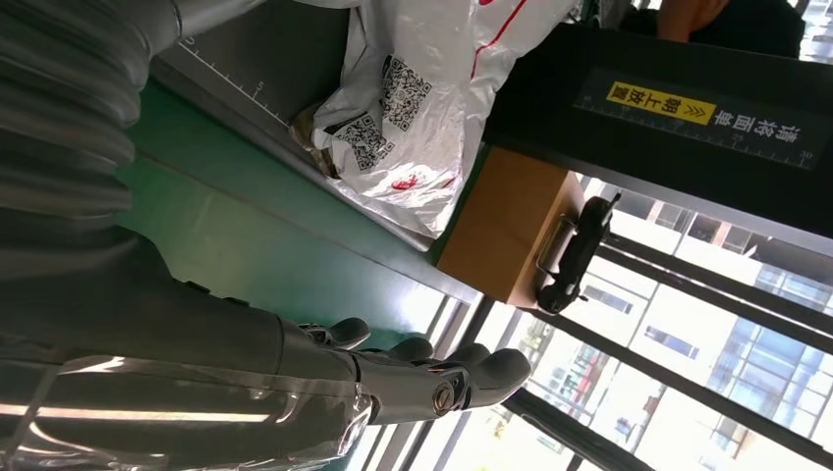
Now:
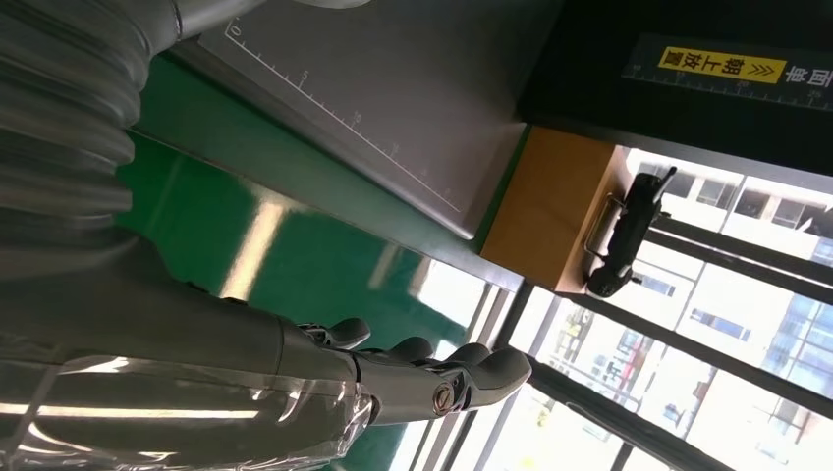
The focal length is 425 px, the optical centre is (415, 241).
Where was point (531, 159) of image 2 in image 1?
[491, 177]
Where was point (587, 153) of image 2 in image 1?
[542, 175]
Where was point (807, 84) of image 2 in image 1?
[732, 128]
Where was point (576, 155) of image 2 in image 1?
[532, 176]
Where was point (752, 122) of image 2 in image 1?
[686, 158]
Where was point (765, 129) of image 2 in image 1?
[696, 165]
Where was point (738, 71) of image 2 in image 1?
[675, 110]
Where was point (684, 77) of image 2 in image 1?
[628, 111]
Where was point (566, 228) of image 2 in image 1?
[519, 245]
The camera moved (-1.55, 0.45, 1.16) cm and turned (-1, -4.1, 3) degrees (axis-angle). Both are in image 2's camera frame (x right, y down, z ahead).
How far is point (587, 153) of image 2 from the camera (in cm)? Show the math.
Match in image 1: (542, 175)
Lens distortion: small
With the camera's turn undone = (542, 175) rotated by (1, 4.1, -3) degrees = (572, 158)
Parallax in x = 572 − 587 = -15 px
Pixels from centre = 572 − 415 = 157 px
Depth = (focal length × move right − pixels from centre × move ahead) ÷ parallax = (425 × (-1.55) − 157 × 1.16) ÷ (-15) = (-658.75 − 182.12) ÷ (-15) = -840.87 ÷ (-15) = 56.1 cm
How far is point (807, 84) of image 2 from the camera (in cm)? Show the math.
Match in image 1: (732, 128)
Lens distortion: small
With the camera's turn undone = (732, 128) rotated by (1, 4.1, -3) degrees = (777, 95)
Parallax in x = 777 − 807 = -30 px
Pixels from centre = 777 − 415 = 362 px
Depth = (focal length × move right − pixels from centre × move ahead) ÷ parallax = (425 × (-1.55) − 362 × 1.16) ÷ (-30) = (-658.75 − 419.92) ÷ (-30) = -1078.67 ÷ (-30) = 36.0 cm
